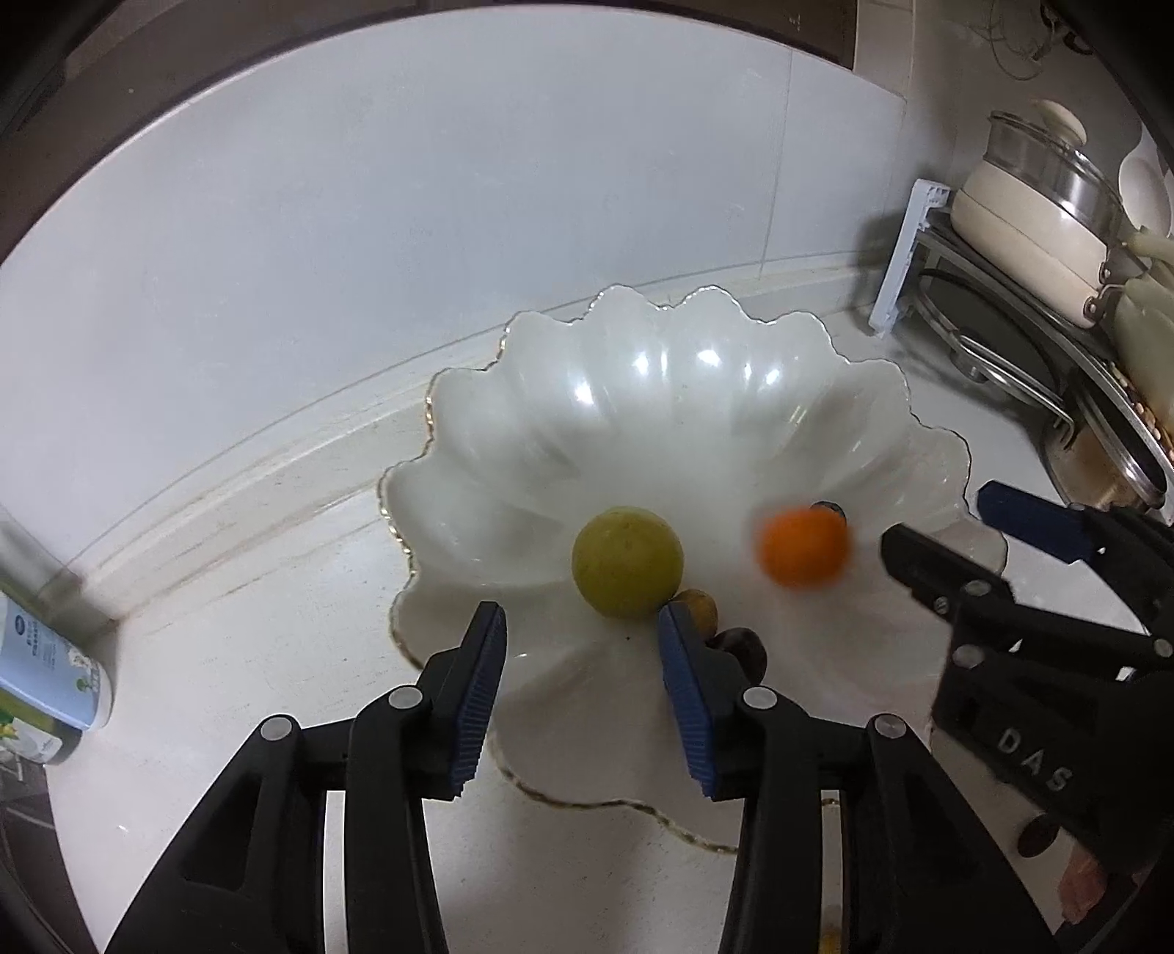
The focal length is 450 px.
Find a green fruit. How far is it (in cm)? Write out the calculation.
Position in the image: (625, 558)
Edge pixels: (571, 563), (683, 563)
Size in the image = 683 - 571 = 112 px
Real size ≈ 4.6 cm
Depth = focal length · real size / size in the image = 450 · 4.6 / 112 = 18.5 cm
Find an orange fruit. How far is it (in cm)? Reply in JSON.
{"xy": [805, 544], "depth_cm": 19.4}
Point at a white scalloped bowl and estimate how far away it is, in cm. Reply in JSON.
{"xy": [706, 415], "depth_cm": 27.0}
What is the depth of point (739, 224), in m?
0.269
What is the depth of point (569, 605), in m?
0.202
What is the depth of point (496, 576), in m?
0.200
